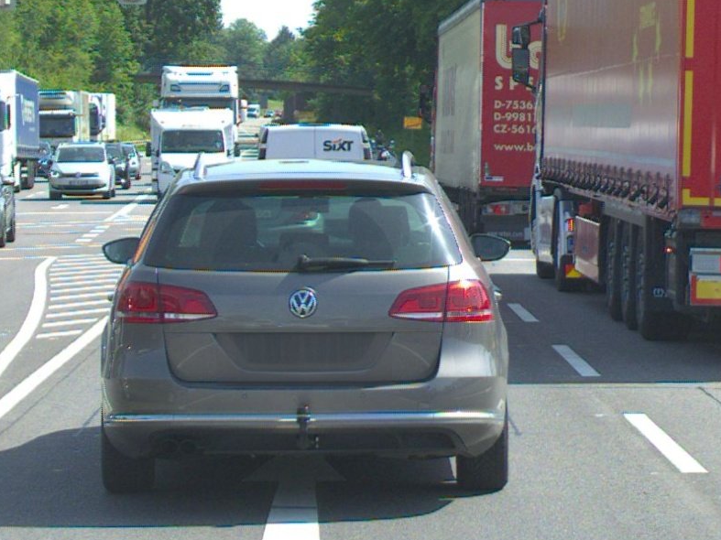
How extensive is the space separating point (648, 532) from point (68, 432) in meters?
5.19

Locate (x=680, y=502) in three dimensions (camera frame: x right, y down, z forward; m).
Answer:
(1.39, 1.00, 13.67)

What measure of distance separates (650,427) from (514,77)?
31.3m

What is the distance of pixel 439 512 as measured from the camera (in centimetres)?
1319

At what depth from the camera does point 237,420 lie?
1238cm

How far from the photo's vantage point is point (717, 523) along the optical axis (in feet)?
42.1

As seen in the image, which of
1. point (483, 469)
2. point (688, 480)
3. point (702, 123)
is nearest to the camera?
point (483, 469)

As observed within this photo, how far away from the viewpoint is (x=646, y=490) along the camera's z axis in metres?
14.0

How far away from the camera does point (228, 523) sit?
12.8m

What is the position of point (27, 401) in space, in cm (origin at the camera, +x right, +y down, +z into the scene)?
(-198, 77, 1867)

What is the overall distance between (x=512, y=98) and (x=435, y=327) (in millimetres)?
35568

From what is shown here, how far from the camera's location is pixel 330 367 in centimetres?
1253

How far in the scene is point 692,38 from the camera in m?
21.1

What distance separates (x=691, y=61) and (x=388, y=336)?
9.93 metres

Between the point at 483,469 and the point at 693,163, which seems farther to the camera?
the point at 693,163

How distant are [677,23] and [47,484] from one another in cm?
1013

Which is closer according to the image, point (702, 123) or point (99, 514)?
point (99, 514)

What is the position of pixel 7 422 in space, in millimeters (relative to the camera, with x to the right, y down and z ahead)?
(-1951, 839, 17387)

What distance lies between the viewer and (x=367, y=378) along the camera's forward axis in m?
12.5

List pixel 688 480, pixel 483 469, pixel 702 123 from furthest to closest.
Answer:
pixel 702 123, pixel 688 480, pixel 483 469

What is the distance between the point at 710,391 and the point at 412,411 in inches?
289

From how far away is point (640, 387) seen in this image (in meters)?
19.7
